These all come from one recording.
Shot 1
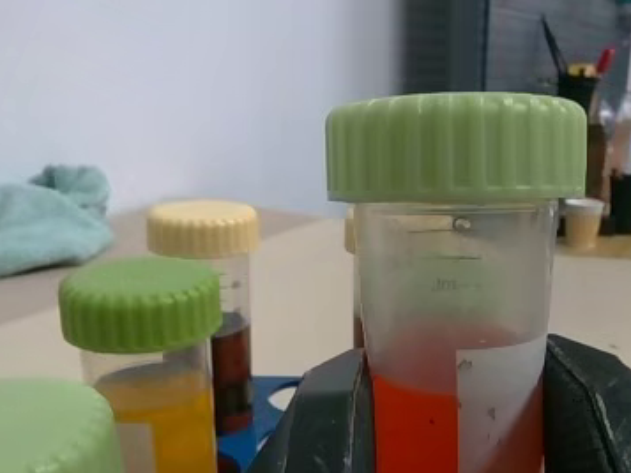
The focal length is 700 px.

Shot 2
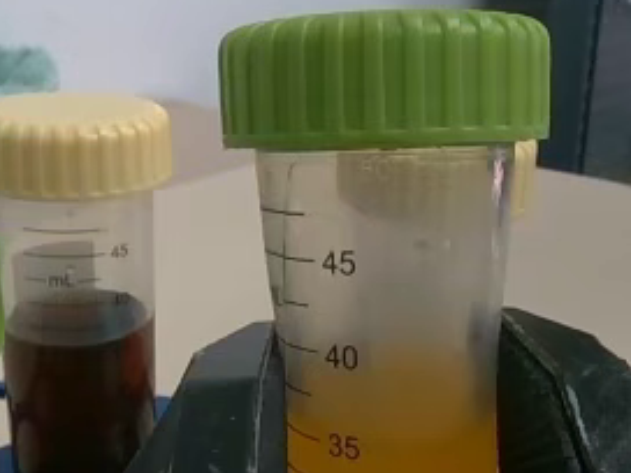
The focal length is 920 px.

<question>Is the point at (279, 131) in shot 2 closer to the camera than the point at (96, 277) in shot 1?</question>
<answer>yes</answer>
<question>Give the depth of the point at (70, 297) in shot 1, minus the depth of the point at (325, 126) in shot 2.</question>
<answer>62 mm</answer>
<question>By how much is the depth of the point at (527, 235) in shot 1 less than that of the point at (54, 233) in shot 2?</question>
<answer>65 mm</answer>
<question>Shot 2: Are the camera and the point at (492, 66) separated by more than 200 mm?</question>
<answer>no</answer>
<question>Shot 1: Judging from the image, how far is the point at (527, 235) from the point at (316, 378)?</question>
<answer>32 mm</answer>
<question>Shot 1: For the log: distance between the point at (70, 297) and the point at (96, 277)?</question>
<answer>8 mm</answer>
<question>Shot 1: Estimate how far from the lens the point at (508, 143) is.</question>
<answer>76 mm</answer>
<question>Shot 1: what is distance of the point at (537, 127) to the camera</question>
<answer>77 mm</answer>
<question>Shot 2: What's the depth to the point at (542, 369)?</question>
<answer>82 mm</answer>
